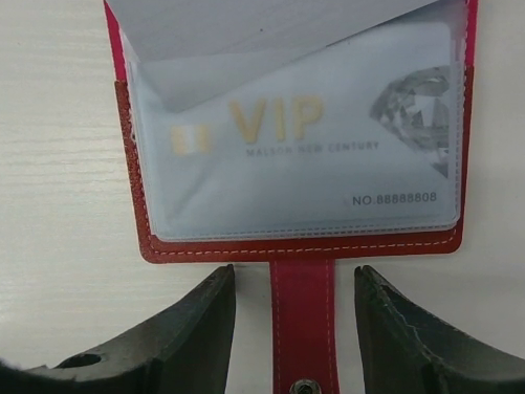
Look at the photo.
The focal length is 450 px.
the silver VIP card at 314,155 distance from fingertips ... 4 cm
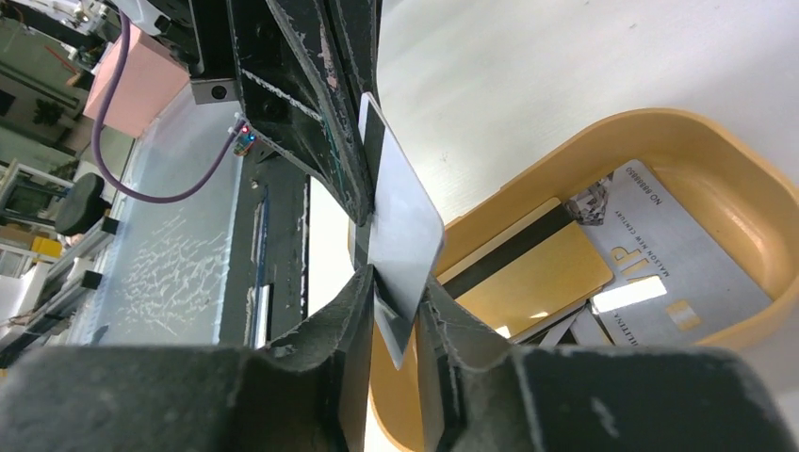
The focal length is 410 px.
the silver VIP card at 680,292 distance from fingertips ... 12 cm
